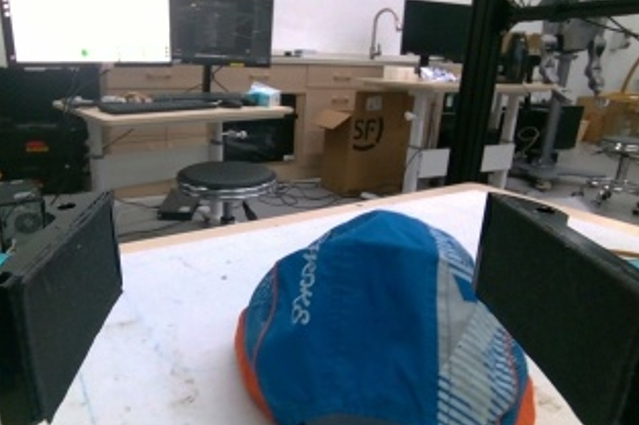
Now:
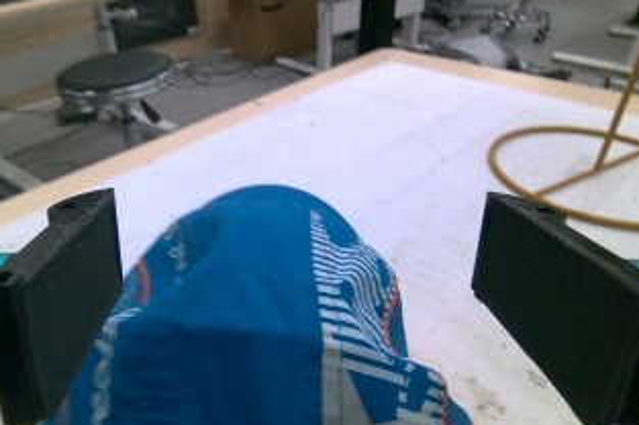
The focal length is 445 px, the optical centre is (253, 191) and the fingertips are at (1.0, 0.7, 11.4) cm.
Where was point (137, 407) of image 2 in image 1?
[331, 281]
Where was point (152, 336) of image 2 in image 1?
[343, 246]
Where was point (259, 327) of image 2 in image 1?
[404, 245]
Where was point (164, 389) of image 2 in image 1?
[348, 273]
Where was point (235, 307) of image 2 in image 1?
[389, 238]
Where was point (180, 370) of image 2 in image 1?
[358, 264]
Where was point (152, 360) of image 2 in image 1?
[342, 258]
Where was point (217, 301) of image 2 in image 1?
[379, 235]
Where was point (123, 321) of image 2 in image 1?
[325, 240]
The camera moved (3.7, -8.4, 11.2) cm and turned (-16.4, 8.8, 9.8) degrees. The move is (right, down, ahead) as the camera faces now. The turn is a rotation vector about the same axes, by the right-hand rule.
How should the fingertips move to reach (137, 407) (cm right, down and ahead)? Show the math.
Match in image 1: (331, 281)
Lens distortion: small
With the camera's turn undone = (331, 281) rotated by (16.4, -8.8, -9.8) degrees = (264, 144)
Disparity in y = 144 - 407 = -263 px
Pixels from centre = 144 - 191 = -47 px
Depth = (focal length × move down - pixels from centre × move ahead) / disparity = (445 × (-8.4) - (-47) × 11.2) / (-263) = (-3738 - (-526.4)) / (-263) = -3211.6 / (-263) = 12.2 cm
Right of the camera = (x - centre x) × depth / focal length = (137 - 253) × 12.2 / 445 = -3.2 cm
Down from the camera = (y - centre y) × depth / focal length = (407 - 191) × 12.2 / 445 = 5.9 cm
Offset = (right, down, depth) - fingertips = (-3.2, 5.9, 12.2) - (1.0, 0.7, 11.4) = (-4.2, 5.2, 0.8) cm
Would the fingertips close on that exact spot? no
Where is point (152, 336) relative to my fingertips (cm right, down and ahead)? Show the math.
Match in image 1: (343, 246)
Lens distortion: small
With the camera's turn undone = (343, 246) rotated by (16.4, -8.8, -9.8) degrees = (271, 108)
Disparity in y = 108 - 336 = -228 px
Pixels from centre = 108 - 191 = -83 px
Depth = (focal length × move down - pixels from centre × move ahead) / disparity = (445 × (-8.4) - (-83) × 11.2) / (-228) = (-3738 - (-929.6)) / (-228) = -2808.4 / (-228) = 12.3 cm
Right of the camera = (x - centre x) × depth / focal length = (152 - 253) × 12.3 / 445 = -2.8 cm
Down from the camera = (y - centre y) × depth / focal length = (336 - 191) × 12.3 / 445 = 4.0 cm
Offset = (right, down, depth) - fingertips = (-2.8, 4.0, 12.3) - (1.0, 0.7, 11.4) = (-3.8, 3.3, 0.9) cm
Would the fingertips close on that exact spot? no
